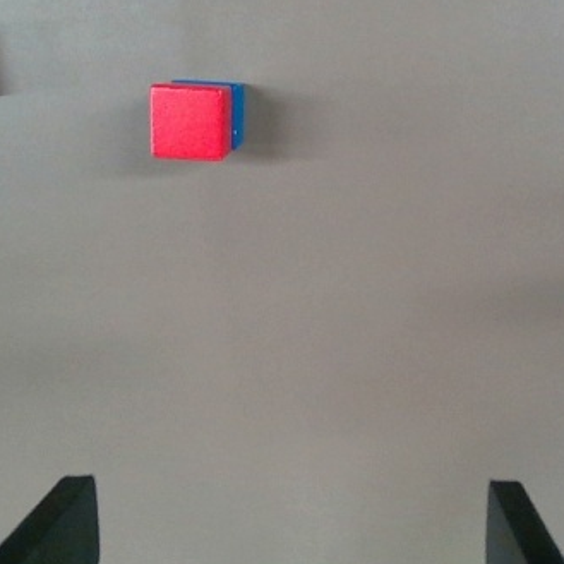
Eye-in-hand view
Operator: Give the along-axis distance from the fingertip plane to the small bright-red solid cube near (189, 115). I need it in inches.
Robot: It's 10.3 inches.
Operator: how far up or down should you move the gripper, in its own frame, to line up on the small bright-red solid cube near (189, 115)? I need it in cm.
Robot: Shift 11.7 centimetres up.
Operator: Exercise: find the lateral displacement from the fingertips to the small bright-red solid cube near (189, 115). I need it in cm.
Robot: About 8.2 centimetres left.
